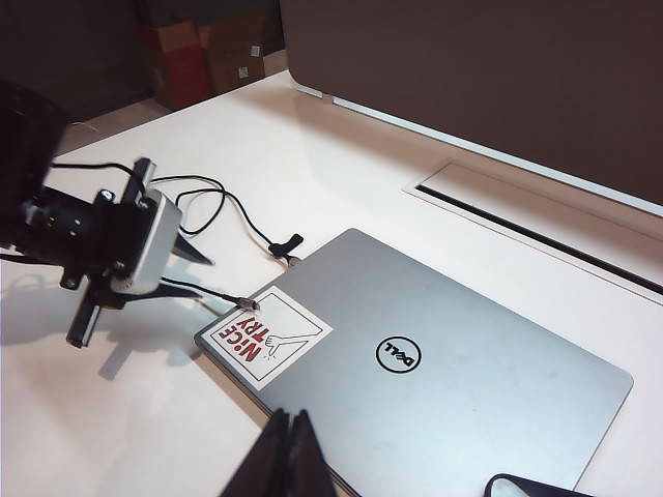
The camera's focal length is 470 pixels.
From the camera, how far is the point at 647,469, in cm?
35.7
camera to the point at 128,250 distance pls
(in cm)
33.5
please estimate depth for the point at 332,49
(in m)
0.835
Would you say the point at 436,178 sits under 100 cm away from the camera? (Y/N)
Y
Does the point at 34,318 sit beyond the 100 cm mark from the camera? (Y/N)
N
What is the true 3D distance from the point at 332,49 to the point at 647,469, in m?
0.747
